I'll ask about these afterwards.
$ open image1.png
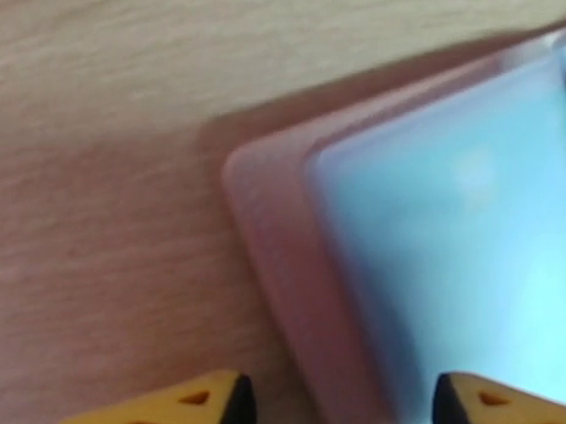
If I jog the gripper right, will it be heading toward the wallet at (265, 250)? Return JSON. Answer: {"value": false}
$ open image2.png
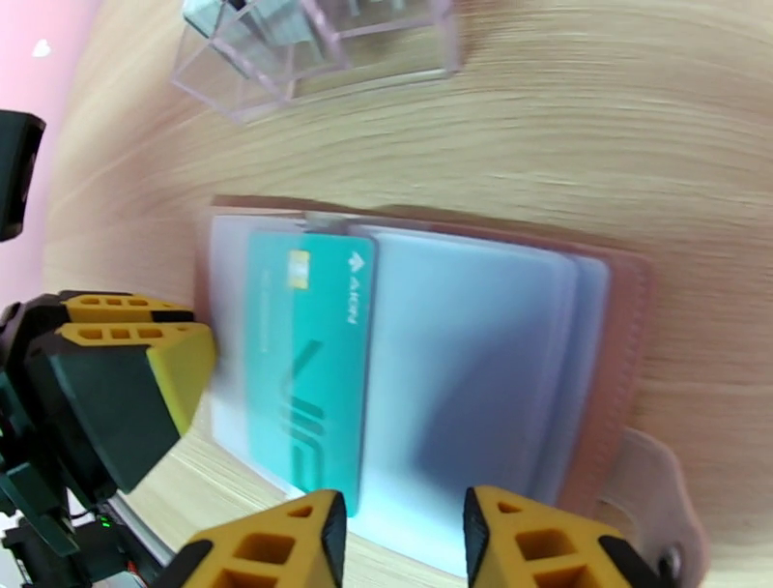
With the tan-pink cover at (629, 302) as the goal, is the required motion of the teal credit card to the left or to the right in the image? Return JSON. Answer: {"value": "right"}
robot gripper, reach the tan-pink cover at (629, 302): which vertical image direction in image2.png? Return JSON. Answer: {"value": "up"}
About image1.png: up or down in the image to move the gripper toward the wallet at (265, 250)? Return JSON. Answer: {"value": "up"}
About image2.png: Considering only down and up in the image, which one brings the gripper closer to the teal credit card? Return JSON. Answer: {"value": "up"}
